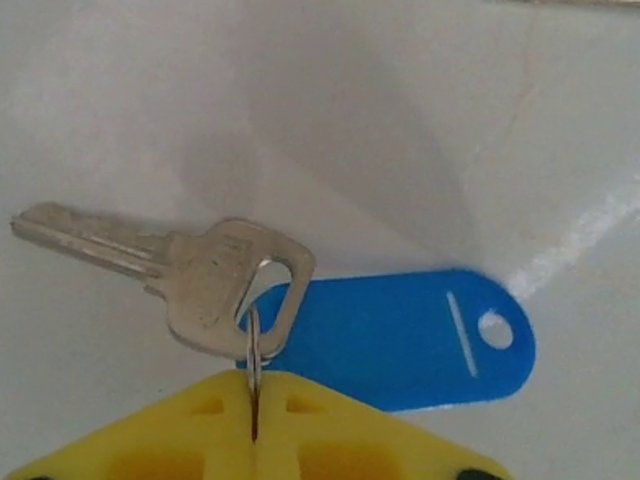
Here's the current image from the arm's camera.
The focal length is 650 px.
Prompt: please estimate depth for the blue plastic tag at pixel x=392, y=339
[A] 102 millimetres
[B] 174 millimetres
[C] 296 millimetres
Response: [A] 102 millimetres

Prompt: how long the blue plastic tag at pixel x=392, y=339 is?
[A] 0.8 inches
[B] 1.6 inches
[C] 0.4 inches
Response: [B] 1.6 inches

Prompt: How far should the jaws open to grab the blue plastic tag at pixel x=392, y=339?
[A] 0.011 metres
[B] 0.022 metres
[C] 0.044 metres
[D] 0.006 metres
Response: [B] 0.022 metres

